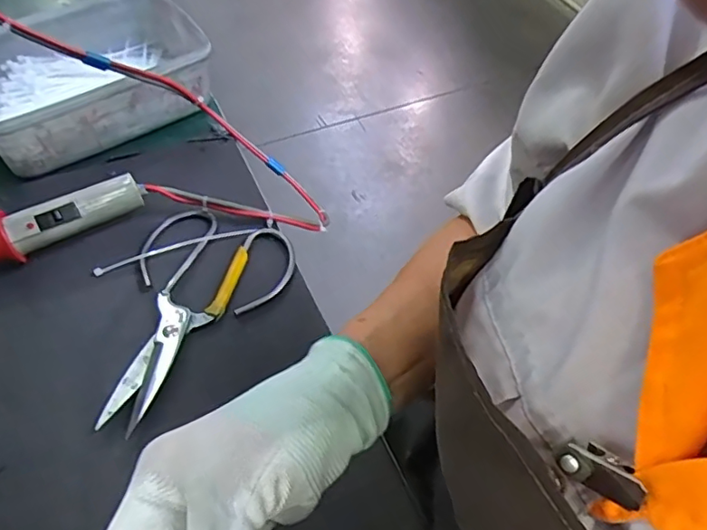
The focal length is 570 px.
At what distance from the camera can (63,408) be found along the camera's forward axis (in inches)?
15.17

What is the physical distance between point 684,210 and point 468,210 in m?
0.196

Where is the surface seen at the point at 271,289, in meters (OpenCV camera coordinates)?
(-0.064, 0.020, 0.440)

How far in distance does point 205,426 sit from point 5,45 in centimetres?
52.4

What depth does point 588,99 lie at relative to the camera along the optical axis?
0.762 ft

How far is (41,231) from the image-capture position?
436mm

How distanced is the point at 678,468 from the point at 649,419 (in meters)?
0.017

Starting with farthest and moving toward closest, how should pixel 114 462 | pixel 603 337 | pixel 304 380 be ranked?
pixel 114 462, pixel 304 380, pixel 603 337

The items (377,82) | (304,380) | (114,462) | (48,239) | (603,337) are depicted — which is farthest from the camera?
(377,82)

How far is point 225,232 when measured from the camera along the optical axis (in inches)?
18.70

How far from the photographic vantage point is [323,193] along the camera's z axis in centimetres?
151.8

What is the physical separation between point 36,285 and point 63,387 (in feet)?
0.316

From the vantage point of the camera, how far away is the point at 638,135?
203 millimetres

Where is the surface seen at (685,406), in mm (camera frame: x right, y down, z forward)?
(93, 40, 164)

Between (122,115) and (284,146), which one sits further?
(284,146)

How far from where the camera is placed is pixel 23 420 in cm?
37.7

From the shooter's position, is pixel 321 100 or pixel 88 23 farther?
pixel 321 100

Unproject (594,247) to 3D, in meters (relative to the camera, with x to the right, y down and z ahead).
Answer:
(0.085, -0.006, 0.208)

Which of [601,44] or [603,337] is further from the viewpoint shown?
[601,44]

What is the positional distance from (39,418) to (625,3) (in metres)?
0.406

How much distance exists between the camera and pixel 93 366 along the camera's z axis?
40.5 cm

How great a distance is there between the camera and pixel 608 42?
22.0cm

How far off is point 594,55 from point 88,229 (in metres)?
0.387
